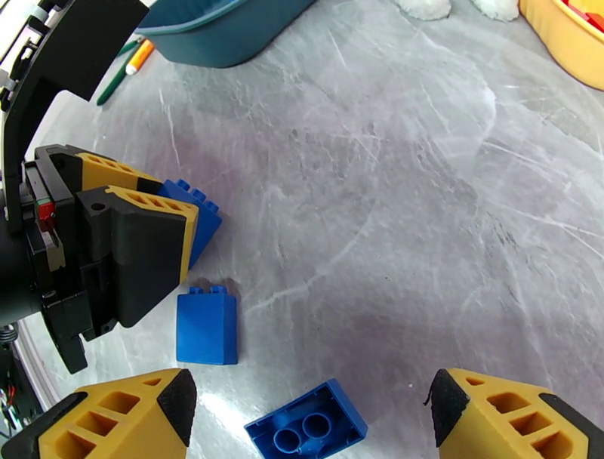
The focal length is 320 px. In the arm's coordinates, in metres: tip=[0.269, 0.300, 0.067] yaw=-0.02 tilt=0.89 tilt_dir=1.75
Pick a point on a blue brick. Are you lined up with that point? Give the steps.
Blue brick: pixel (206, 316)
Going straight down, the gripper lands at: (342, 377)
Gap right in the picture ~ -0.070 m
Gap up in the picture ~ 0.031 m
Picture right, in the arm's axes = (cos(yaw), sin(yaw)) = (cos(-0.02), sin(-0.02)) = (1.000, -0.020)
Picture up, in the arm's axes = (-sin(yaw), cos(yaw)) = (0.020, 1.000)
Move = gap right * picture right + gap up * picture up = -0.070 * (1.000, -0.020) + 0.031 * (0.020, 1.000) = (-0.069, 0.032) m
Target = tip + move = (0.269, 0.300) + (-0.069, 0.032) = (0.200, 0.332) m
Distance to move = sqrt((-0.069)**2 + 0.032**2) = 0.076 m
Lined up (within 0.02 m)? 0.076 >= 0.02, so no
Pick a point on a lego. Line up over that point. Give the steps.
Lego: pixel (322, 423)
Going straight down, the gripper lands at: (342, 377)
Gap right in the picture ~ -0.009 m
Gap up in the picture ~ -0.021 m
Picture right, in the arm's axes = (cos(yaw), sin(yaw)) = (cos(-0.02), sin(-0.02)) = (1.000, -0.020)
Picture up, in the arm's axes = (-sin(yaw), cos(yaw)) = (0.020, 1.000)
Move = gap right * picture right + gap up * picture up = -0.009 * (1.000, -0.020) + (-0.021) * (0.020, 1.000) = (-0.009, -0.021) m
Target = tip + move = (0.269, 0.300) + (-0.009, -0.021) = (0.260, 0.279) m
Distance to move = sqrt((-0.009)**2 + (-0.021)**2) = 0.023 m
Lined up before the move (within 0.02 m)? 0.023 >= 0.02, so no
